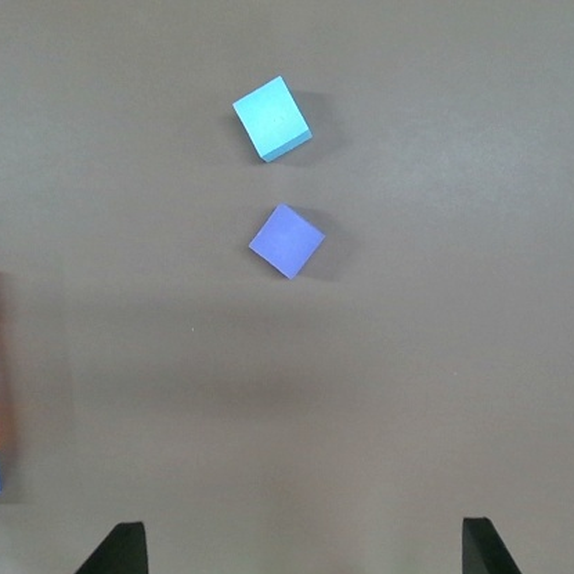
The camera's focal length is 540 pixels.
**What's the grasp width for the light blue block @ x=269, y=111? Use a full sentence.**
For the light blue block @ x=269, y=111, the width is 5.6 centimeters.

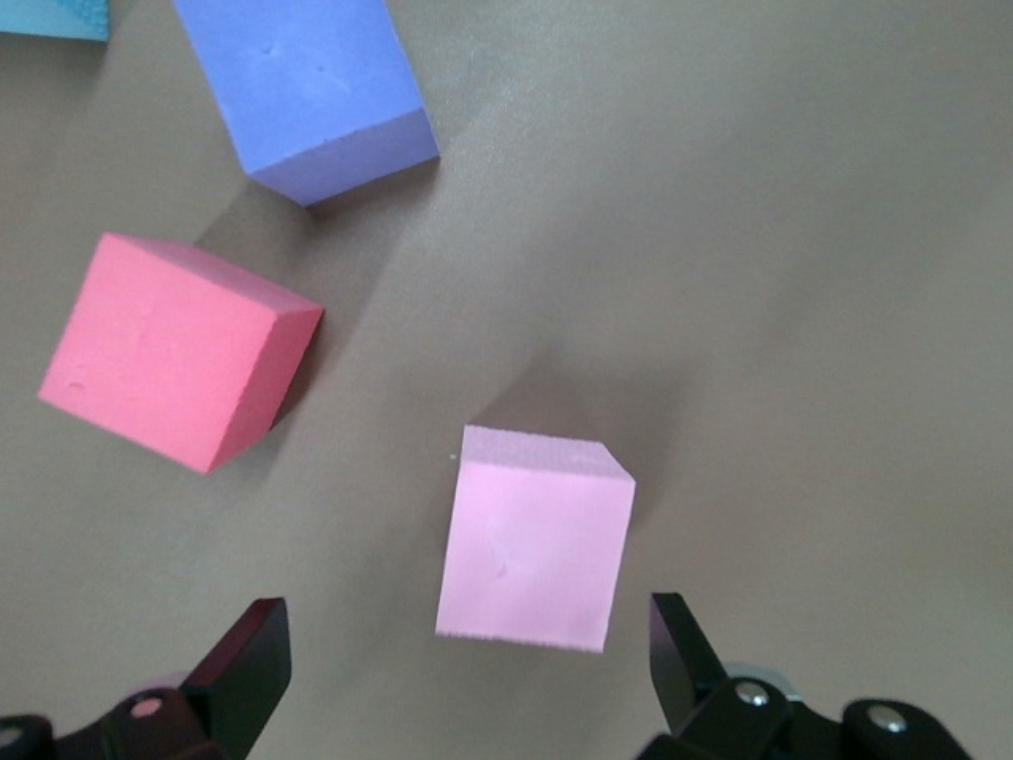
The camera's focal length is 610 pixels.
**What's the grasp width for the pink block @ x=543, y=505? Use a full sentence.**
For the pink block @ x=543, y=505, the width is 5.9 centimeters.

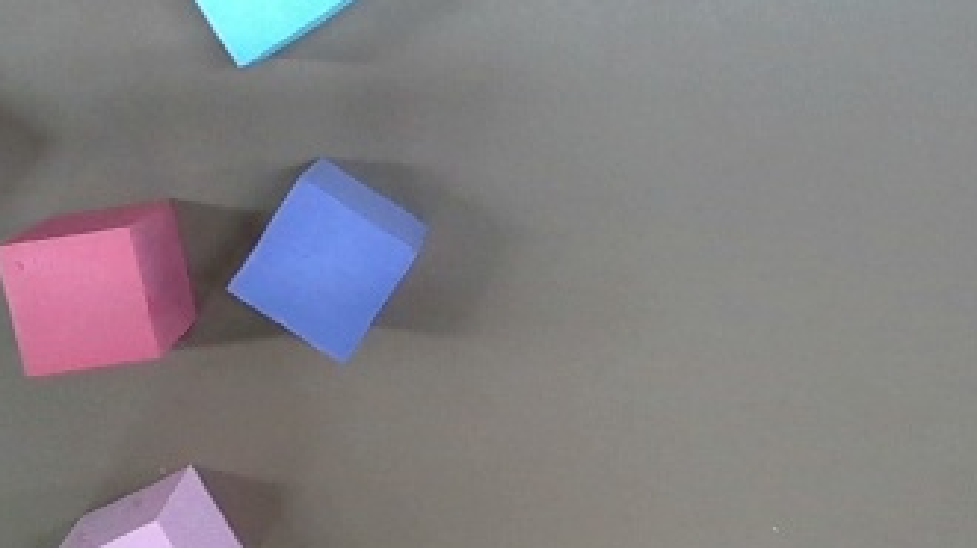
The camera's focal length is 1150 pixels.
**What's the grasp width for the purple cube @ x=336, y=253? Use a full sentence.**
For the purple cube @ x=336, y=253, the width is 5.7 centimeters.

